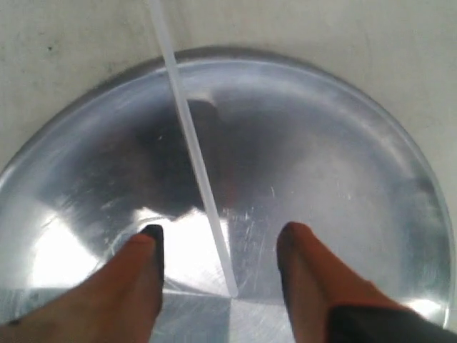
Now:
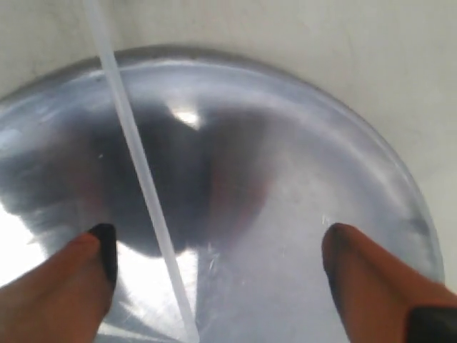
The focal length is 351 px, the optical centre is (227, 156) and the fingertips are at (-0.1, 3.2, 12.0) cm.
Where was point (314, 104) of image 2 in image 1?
[333, 92]
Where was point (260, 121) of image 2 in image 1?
[287, 109]
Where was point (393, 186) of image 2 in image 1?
[406, 161]
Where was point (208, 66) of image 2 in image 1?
[245, 62]
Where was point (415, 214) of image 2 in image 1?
[424, 181]
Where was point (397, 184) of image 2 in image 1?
[408, 160]
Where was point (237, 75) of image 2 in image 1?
[268, 69]
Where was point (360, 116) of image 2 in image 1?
[376, 102]
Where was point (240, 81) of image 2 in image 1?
[270, 74]
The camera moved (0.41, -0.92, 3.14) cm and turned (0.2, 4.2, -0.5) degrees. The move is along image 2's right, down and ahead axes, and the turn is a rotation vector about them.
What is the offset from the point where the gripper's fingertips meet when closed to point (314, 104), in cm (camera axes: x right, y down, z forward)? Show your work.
In image 1: (333, 92)
Lens distortion: small
With the camera's turn undone = (333, 92) rotated by (-0.2, -4.2, 0.5) degrees = (306, 95)
Disparity in y = 95 - 104 = -9 px, too small to triangulate
Depth by eye ≈ 14.8 cm
Right of the camera = (x - centre x) · depth / focal length = (314 - 227) · 14.8 / 351 = 3.7 cm
Down from the camera = (y - centre y) · depth / focal length = (104 - 156) · 14.8 / 351 = -2.2 cm
Offset = (right, down, depth) - fingertips = (3.7, -2.2, 14.8) - (-0.1, 3.2, 12.0) = (3.8, -5.4, 2.8) cm
Would the fingertips close on that exact spot? no
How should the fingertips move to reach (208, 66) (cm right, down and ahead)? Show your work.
In image 1: (245, 62)
Lens distortion: small
With the camera's turn undone = (245, 62) rotated by (-0.2, -4.2, 0.5) degrees = (220, 63)
Disparity in x = 220 - 208 = 12 px
Pixels from centre = 220 - 227 = -7 px
Depth = (focal length · move right - pixels from centre · move ahead) / disparity = (351 · 0.41 - (-7) · 3.14) / 12 = (143.91 - (-21.98)) / 12 = 165.89 / 12 = 13.8 cm
Right of the camera = (x - centre x) · depth / focal length = (208 - 227) · 13.8 / 351 = -0.7 cm
Down from the camera = (y - centre y) · depth / focal length = (66 - 156) · 13.8 / 351 = -3.5 cm
Offset = (right, down, depth) - fingertips = (-0.7, -3.5, 13.8) - (-0.1, 3.2, 12.0) = (-0.6, -6.7, 1.8) cm
Would the fingertips close on that exact spot? no
